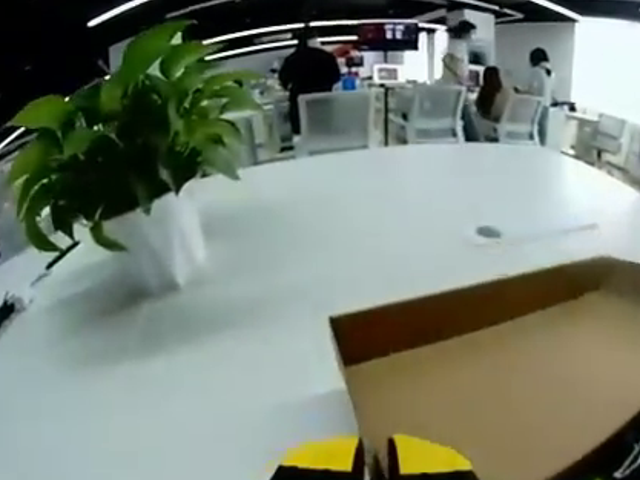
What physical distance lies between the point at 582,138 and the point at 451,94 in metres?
2.543

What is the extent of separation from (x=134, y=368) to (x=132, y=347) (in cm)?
3.8

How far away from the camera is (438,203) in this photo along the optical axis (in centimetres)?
55.0

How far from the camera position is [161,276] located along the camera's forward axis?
0.404 m

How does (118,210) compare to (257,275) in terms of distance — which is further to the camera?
(257,275)

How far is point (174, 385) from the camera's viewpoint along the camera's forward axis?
0.268 m

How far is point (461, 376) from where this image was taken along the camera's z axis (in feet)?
0.588

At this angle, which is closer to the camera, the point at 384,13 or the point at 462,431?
the point at 462,431

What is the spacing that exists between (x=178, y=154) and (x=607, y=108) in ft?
17.193

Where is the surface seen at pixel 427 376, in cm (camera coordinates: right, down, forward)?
(6.9, 8.9, 18.9)

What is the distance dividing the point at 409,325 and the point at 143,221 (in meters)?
0.318

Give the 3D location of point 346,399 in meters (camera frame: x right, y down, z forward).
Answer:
(0.018, 0.126, 0.236)

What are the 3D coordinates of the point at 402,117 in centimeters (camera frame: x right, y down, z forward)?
(61.8, -99.5, 240.1)

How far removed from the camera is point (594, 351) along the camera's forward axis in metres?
0.155

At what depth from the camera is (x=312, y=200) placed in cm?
62.3

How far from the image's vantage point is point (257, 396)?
0.818 feet

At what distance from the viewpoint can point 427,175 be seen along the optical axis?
0.692 metres

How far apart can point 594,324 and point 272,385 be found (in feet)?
0.911

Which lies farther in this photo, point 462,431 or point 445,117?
point 445,117

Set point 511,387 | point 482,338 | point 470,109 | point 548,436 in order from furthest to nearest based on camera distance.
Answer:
point 470,109 → point 482,338 → point 511,387 → point 548,436

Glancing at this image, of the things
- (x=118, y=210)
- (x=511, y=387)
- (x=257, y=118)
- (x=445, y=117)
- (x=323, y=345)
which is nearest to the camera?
(x=511, y=387)

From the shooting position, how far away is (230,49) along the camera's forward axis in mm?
5673

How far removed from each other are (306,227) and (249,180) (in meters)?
0.351
